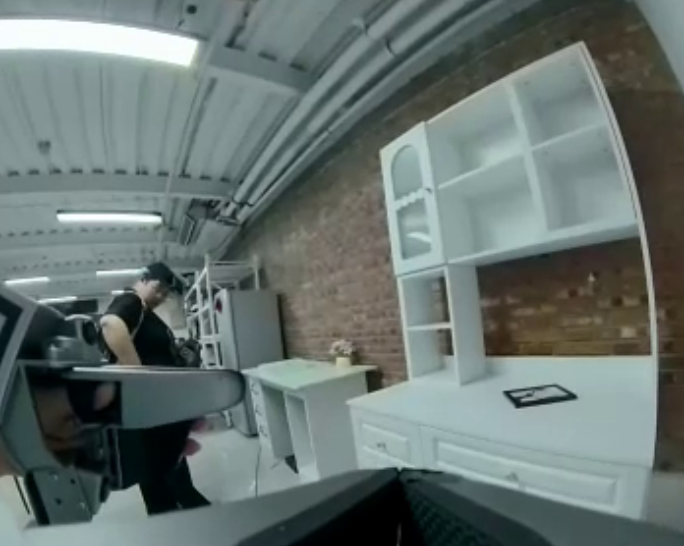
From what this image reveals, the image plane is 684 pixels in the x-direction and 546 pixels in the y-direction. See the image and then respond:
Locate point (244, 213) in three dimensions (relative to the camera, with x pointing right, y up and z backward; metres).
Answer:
(-1.225, 0.763, -3.762)

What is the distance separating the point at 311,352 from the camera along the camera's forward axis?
2.761 meters

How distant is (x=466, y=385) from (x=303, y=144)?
222.1cm

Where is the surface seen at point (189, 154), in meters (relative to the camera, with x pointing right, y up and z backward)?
(-1.652, 1.301, -3.079)

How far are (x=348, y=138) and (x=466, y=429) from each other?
2.228m

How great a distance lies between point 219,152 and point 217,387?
3.515 metres

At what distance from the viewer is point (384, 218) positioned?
76.30 inches

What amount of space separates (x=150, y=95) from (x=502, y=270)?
2.833 meters

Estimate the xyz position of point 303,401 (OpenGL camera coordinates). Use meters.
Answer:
(-0.248, -0.768, -1.693)

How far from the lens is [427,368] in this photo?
1338mm

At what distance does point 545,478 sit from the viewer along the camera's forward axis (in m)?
0.463

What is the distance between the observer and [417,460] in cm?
78.7

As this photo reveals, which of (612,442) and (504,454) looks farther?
(504,454)

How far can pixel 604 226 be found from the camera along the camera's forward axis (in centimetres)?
66.2

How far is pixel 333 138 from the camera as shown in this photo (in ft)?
8.030

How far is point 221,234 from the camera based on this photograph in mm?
4706

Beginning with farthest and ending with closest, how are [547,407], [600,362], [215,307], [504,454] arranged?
[215,307] > [600,362] > [547,407] > [504,454]

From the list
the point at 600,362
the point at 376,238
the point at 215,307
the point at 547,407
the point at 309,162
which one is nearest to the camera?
the point at 547,407

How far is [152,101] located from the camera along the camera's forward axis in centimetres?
218.5

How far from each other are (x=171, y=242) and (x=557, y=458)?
5464 millimetres

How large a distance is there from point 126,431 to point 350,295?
2.097 meters

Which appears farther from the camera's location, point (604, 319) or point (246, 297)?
point (246, 297)

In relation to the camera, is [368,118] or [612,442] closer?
[612,442]
